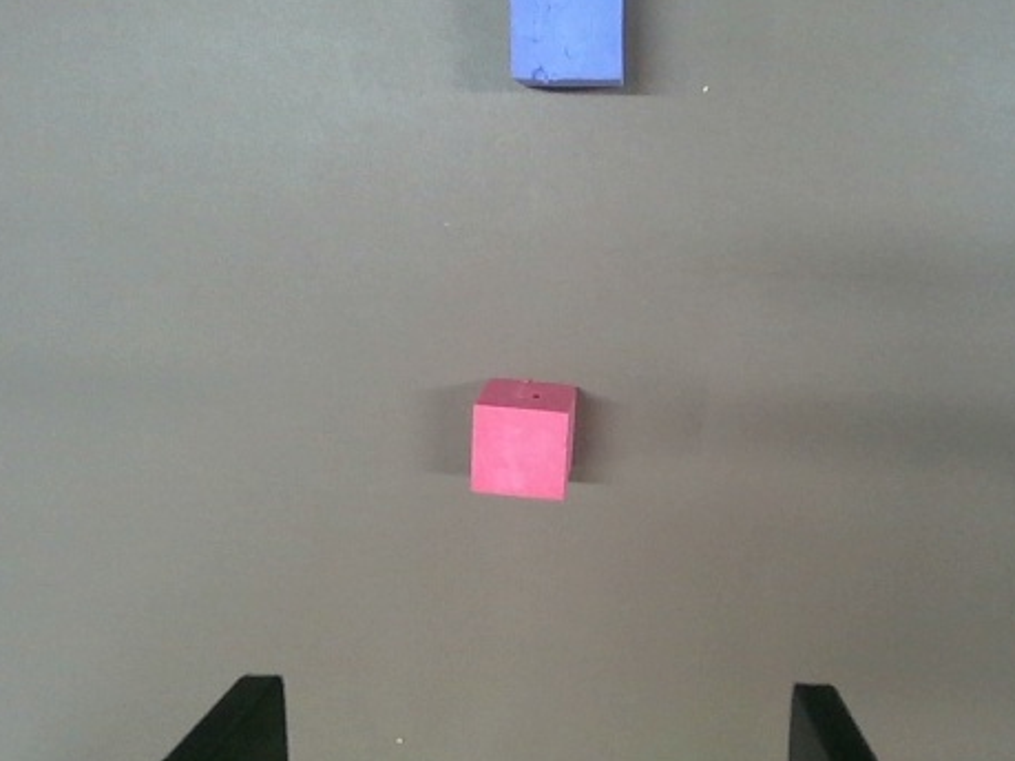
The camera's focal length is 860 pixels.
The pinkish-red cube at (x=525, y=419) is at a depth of 53.0 cm.
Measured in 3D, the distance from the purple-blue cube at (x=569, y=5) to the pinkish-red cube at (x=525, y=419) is 23.6 cm.
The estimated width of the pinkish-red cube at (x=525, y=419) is 6.1 cm.
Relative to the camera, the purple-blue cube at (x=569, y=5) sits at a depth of 46.1 cm.
